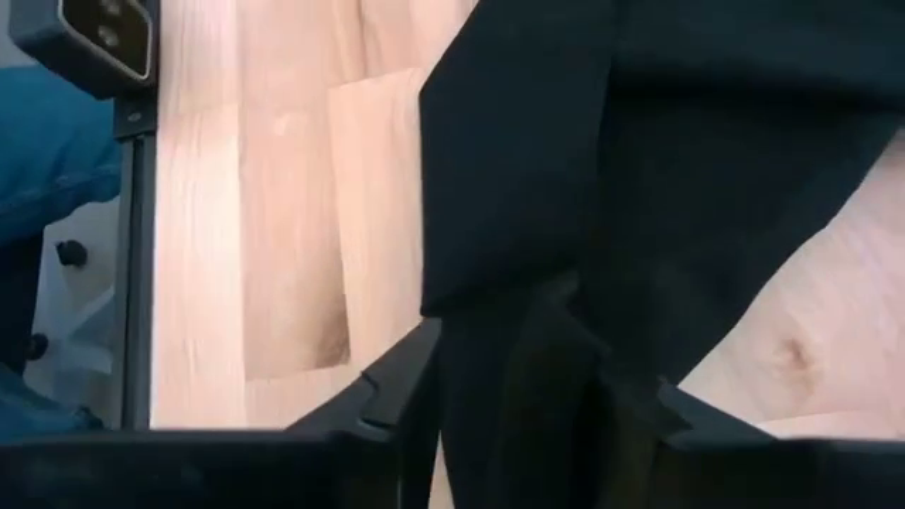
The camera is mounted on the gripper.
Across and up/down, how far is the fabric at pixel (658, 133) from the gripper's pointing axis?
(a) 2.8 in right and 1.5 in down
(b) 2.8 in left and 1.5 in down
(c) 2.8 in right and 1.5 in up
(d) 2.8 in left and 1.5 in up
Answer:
(c)
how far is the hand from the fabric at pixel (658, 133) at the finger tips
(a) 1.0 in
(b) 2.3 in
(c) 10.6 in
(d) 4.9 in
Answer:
(d)
